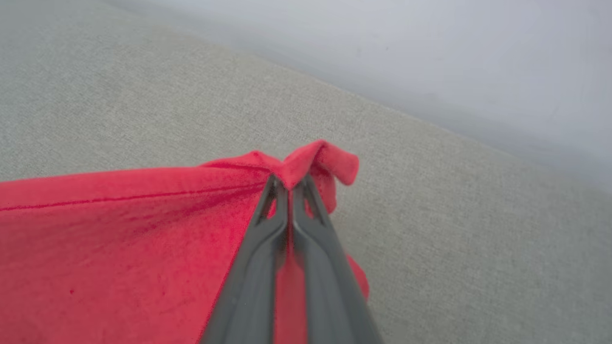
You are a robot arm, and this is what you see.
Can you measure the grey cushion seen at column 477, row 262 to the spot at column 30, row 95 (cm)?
about 50.8 centimetres
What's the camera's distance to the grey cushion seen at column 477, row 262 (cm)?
about 26.7 centimetres
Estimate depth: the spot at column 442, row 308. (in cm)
about 24.8 centimetres
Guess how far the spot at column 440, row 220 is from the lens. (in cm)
about 28.2 centimetres
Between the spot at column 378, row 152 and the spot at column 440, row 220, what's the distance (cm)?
about 8.7 centimetres
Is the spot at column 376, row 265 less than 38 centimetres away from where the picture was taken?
yes
